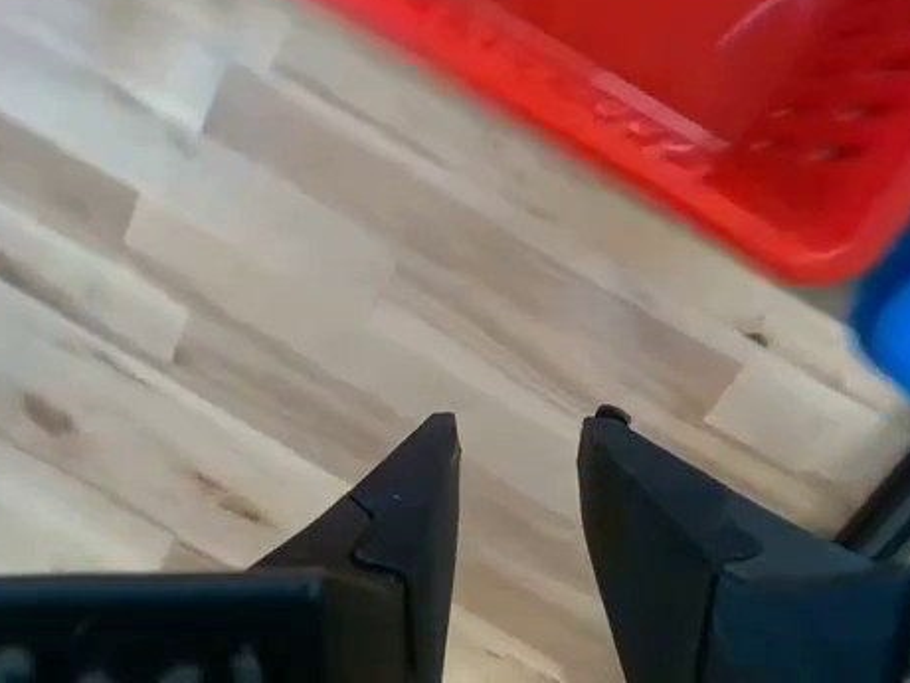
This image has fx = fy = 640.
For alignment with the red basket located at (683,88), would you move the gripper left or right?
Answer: Right
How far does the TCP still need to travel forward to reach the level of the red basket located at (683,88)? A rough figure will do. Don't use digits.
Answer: Two hundred six millimetres
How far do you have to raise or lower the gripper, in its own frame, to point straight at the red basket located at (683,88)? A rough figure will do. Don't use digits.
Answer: Up by fifty-seven millimetres
